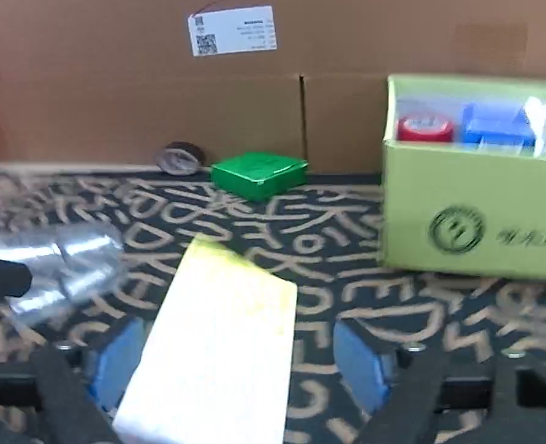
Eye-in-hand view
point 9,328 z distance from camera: 0.26 m
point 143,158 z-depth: 0.50 m
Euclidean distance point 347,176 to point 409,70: 0.12 m
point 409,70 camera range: 0.42 m
